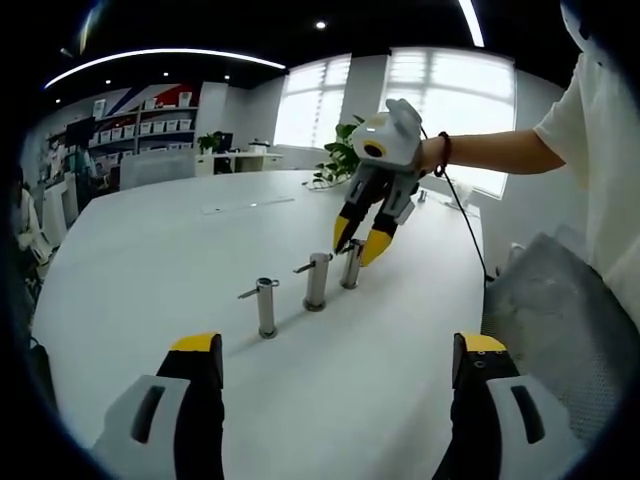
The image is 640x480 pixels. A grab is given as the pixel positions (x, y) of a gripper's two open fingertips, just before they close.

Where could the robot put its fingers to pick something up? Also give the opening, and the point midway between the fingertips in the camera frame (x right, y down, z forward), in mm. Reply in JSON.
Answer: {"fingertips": [[303, 272], [331, 289]], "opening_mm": 40, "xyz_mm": [-19, 40, 229]}

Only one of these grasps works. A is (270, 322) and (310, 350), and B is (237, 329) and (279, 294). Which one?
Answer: B

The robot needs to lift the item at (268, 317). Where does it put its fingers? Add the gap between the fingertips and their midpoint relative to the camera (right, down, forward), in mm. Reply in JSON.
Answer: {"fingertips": [[248, 301], [281, 318]], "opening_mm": 37, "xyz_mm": [-62, 58, 175]}

